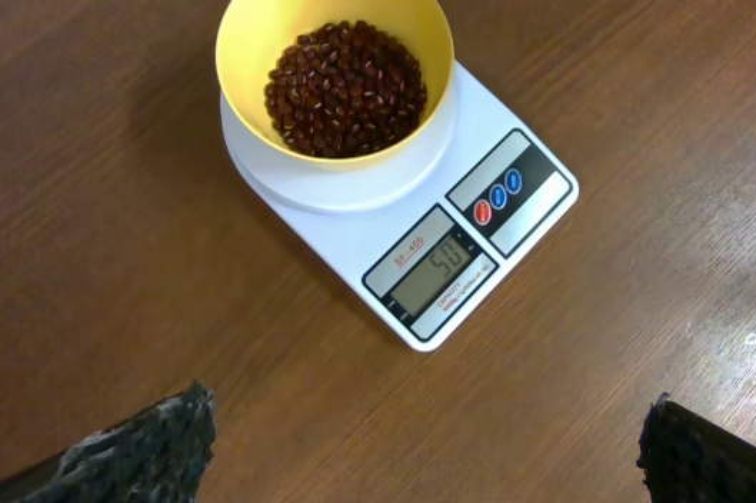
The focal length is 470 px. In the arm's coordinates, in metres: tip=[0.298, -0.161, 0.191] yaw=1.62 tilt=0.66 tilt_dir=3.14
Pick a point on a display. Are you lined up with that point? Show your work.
Display: pixel (445, 262)
Where the gripper would land if it went straight down: (421, 374)
Error right in the image ≈ 0.014 m
Error up in the image ≈ 0.069 m
Image right, in the arm's axes = (cos(yaw), sin(yaw)) = (cos(1.62), sin(1.62)) = (-0.049, 0.999)
Image up, in the arm's axes = (-sin(yaw), cos(yaw)) = (-0.999, -0.049)
Move = error right · image right + error up · image up = 0.014 · (-0.049, 0.999) + 0.069 · (-0.999, -0.049) = (-0.070, 0.011) m
New position = tip + move = (0.298, -0.161) + (-0.070, 0.011) = (0.228, -0.150) m
Length of the move = √((-0.070)² + 0.011²) = 0.071 m
Lined up (within 0.02 m)? 0.071 ≥ 0.02, so no
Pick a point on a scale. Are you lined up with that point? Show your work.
Scale: pixel (423, 226)
Where the gripper would land if it went straight down: (421, 374)
Error right in the image ≈ 0.000 m
Error up in the image ≈ 0.090 m
Image right, in the arm's axes = (cos(yaw), sin(yaw)) = (cos(1.62), sin(1.62)) = (-0.049, 0.999)
Image up, in the arm's axes = (-sin(yaw), cos(yaw)) = (-0.999, -0.049)
Move = error right · image right + error up · image up = 0.000 · (-0.049, 0.999) + 0.090 · (-0.999, -0.049) = (-0.090, -0.004) m
New position = tip + move = (0.298, -0.161) + (-0.090, -0.004) = (0.208, -0.165) m
Length of the move = √((-0.090)² + (-0.004)²) = 0.090 m
Lined up (within 0.02 m)? 0.090 ≥ 0.02, so no
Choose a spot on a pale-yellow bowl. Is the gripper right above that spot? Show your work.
Pale-yellow bowl: pixel (265, 23)
Where the gripper would land if it went straight down: (421, 374)
Error right in the image ≈ -0.089 m
Error up in the image ≈ 0.192 m
Image right, in the arm's axes = (cos(yaw), sin(yaw)) = (cos(1.62), sin(1.62)) = (-0.049, 0.999)
Image up, in the arm's axes = (-sin(yaw), cos(yaw)) = (-0.999, -0.049)
Move = error right · image right + error up · image up = -0.089 · (-0.049, 0.999) + 0.192 · (-0.999, -0.049) = (-0.187, -0.098) m
New position = tip + move = (0.298, -0.161) + (-0.187, -0.098) = (0.111, -0.259) m
Length of the move = √((-0.187)² + (-0.098)²) = 0.211 m
Lined up (within 0.02 m)? 0.211 ≥ 0.02, so no
